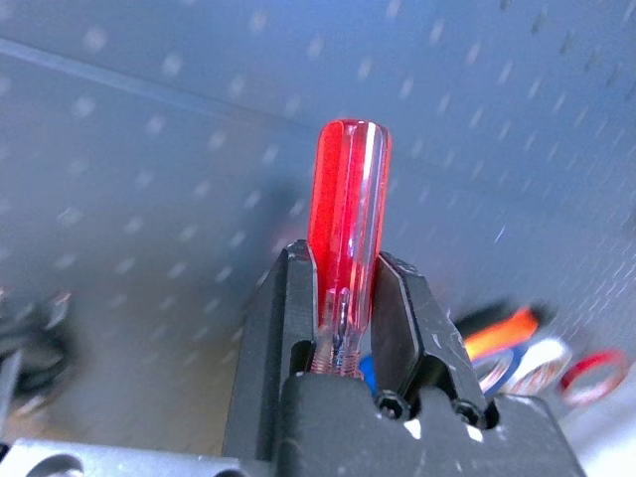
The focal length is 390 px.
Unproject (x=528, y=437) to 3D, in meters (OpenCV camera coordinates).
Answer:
(0.034, 0.031, 0.060)

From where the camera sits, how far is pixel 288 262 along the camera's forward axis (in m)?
0.102

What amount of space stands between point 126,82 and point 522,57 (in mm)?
183

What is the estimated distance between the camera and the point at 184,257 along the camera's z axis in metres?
0.194

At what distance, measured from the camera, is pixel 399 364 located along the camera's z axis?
8.7 centimetres

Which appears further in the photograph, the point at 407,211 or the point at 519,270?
the point at 519,270

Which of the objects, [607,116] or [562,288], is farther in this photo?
[562,288]

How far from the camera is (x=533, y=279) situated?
0.334 m

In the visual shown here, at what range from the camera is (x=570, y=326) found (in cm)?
43.1

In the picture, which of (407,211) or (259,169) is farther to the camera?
(407,211)

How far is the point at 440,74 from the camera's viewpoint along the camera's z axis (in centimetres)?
18.4

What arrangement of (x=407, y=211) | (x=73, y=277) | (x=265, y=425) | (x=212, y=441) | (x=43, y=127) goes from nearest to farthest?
(x=265, y=425)
(x=43, y=127)
(x=73, y=277)
(x=407, y=211)
(x=212, y=441)

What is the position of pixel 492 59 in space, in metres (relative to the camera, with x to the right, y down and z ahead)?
(0.087, -0.088, 0.189)

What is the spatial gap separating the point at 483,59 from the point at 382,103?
0.056 meters

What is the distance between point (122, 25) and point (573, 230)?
13.04 inches

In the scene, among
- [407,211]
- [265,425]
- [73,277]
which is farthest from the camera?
[407,211]

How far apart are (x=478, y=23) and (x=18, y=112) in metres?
0.188

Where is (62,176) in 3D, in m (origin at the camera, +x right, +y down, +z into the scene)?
(-0.096, -0.024, 0.150)

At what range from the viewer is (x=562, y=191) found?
27.3 cm

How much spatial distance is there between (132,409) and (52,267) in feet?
0.407

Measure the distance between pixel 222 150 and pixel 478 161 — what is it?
14.8cm

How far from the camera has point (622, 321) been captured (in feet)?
1.593

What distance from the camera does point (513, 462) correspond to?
0.184 ft
